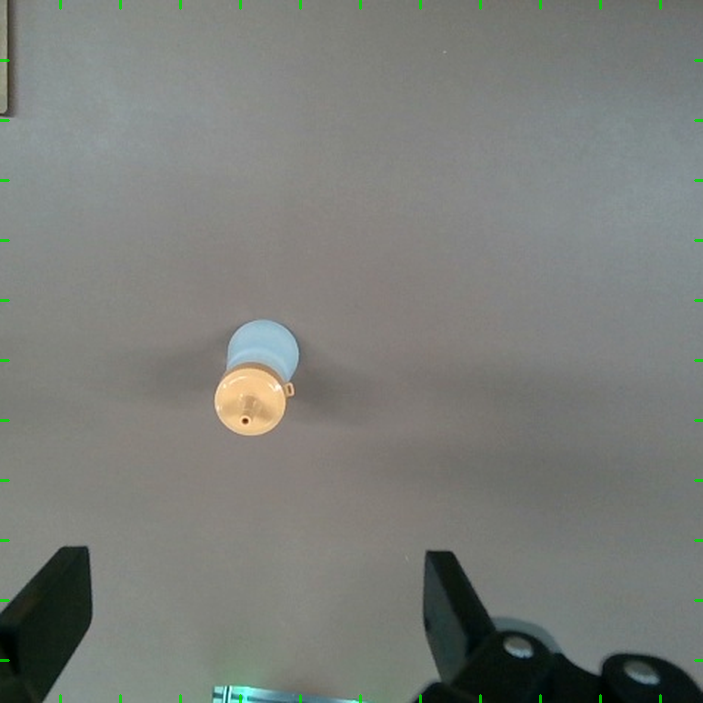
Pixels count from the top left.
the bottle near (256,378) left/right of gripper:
Left.
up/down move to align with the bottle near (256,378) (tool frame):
Up by 1.3 cm.
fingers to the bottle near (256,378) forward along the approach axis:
25.6 cm.
